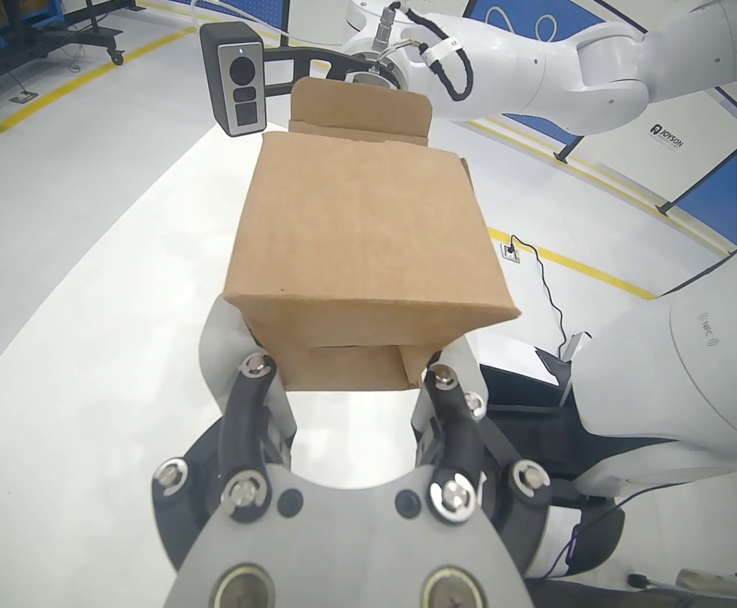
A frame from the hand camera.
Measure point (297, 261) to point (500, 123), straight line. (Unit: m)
3.53 m

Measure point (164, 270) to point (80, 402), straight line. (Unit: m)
0.18 m

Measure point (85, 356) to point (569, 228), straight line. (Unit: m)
2.67 m

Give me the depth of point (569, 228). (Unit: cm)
201 cm

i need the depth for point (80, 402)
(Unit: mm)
264 mm

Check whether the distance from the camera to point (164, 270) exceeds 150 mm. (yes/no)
yes

